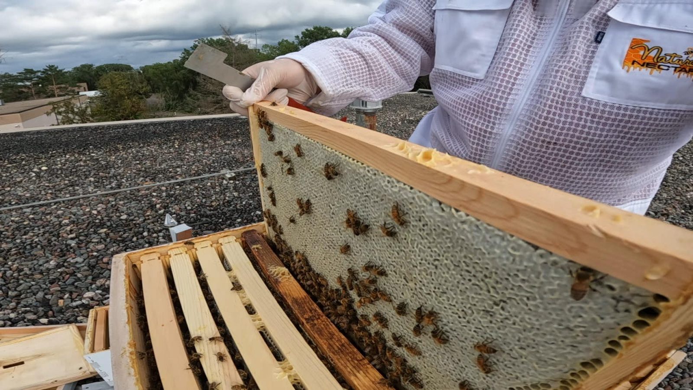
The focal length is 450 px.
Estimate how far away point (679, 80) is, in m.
0.43
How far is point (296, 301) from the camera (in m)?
0.57
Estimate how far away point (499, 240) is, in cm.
32.8
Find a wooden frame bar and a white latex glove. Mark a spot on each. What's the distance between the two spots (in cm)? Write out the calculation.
Wooden frame bar: at (202, 324), depth ~ 54.8 cm
White latex glove: at (271, 80), depth ~ 63.6 cm
Offset across the image ~ 32.6 cm
Depth offset = 63.6 - 54.8 = 8.8 cm
Total distance = sqrt(offset across the image**2 + depth offset**2) = sqrt(32.6**2 + 8.8**2) = 33.8 cm
